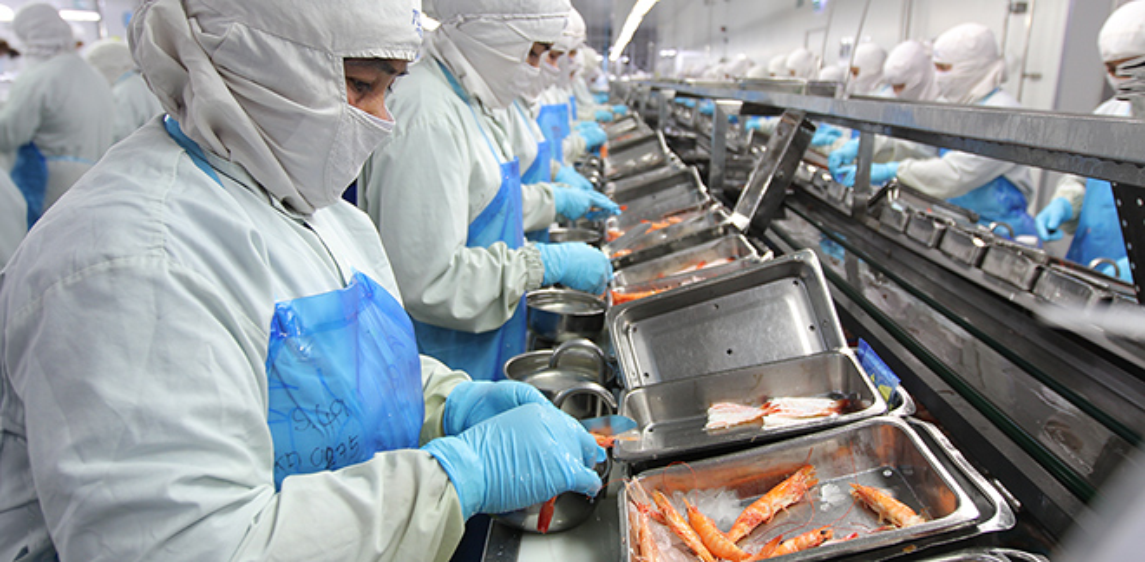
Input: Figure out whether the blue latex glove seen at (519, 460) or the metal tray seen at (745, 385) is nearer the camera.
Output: Looks like the blue latex glove.
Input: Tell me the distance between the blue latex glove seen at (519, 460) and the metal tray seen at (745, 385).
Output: Somewhere around 40.5 centimetres.
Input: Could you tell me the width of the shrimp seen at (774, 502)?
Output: Approximately 2.3 centimetres.
